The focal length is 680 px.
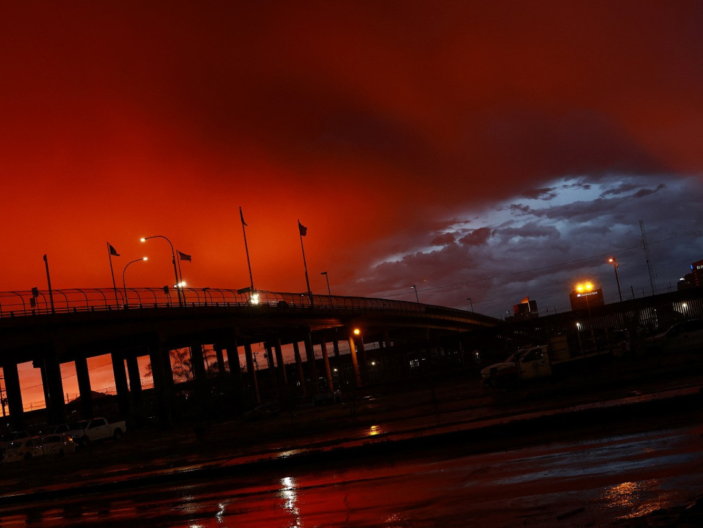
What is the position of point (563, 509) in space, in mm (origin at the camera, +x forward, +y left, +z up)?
(8526, -2665, -3079)

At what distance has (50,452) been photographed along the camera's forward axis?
3913cm

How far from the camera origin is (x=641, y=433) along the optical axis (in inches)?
542

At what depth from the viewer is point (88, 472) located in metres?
25.7

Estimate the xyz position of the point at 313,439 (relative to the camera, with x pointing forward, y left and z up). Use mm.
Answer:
(24902, 1384, -6433)

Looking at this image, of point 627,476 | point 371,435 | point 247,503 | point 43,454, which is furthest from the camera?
point 43,454

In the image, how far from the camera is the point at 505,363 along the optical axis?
113 feet

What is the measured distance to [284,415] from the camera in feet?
143

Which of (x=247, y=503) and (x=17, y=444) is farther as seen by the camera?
(x=17, y=444)

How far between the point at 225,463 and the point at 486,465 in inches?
371

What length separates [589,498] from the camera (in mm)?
8886

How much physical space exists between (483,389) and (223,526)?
28.1 metres

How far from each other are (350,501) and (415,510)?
77.7 inches

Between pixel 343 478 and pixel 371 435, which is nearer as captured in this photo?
pixel 343 478

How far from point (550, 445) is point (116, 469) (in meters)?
17.1

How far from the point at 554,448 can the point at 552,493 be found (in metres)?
4.47

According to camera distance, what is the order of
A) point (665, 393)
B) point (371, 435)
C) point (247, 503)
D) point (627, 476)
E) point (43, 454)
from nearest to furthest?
point (627, 476)
point (247, 503)
point (665, 393)
point (371, 435)
point (43, 454)

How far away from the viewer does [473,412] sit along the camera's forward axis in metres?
24.4

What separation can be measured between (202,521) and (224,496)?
2.89m

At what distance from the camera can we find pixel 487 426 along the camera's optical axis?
17.6 metres

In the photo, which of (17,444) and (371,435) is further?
(17,444)

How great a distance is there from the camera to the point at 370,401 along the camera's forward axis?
44.1 m

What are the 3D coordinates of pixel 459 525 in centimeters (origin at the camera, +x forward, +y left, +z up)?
(877, -139, -338)
